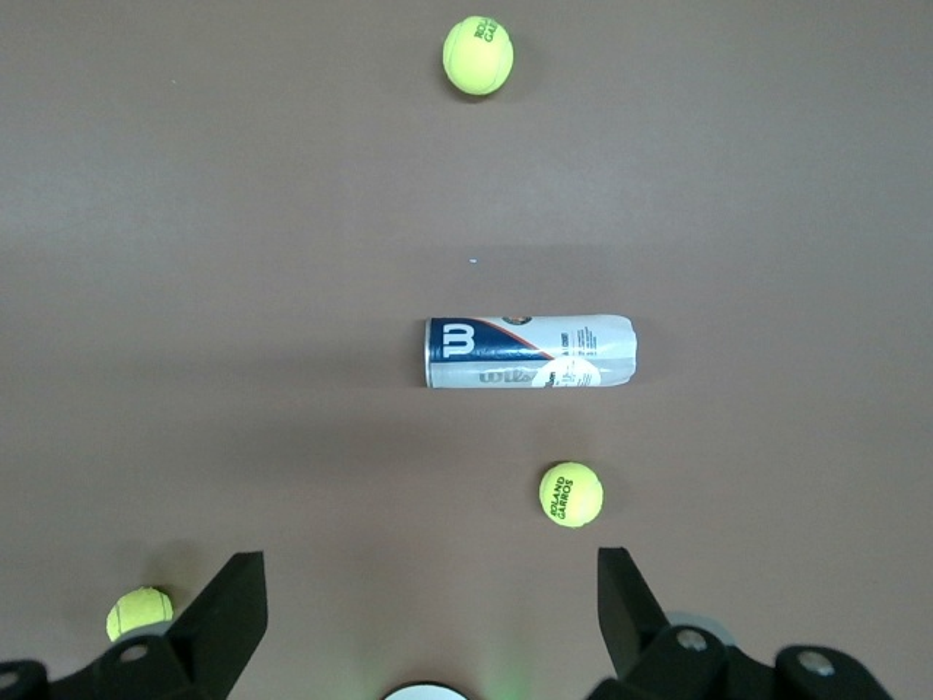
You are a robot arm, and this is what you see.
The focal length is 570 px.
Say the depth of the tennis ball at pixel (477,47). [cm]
Looks like 52.2 centimeters.

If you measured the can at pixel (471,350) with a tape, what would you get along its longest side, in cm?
My estimate is 21.0 centimeters.

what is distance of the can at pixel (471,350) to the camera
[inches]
About 21.9 inches.

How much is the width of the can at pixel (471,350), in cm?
That'd be about 7.1 centimeters.

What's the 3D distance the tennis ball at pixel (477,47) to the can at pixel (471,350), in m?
Straight line: 0.284 meters.

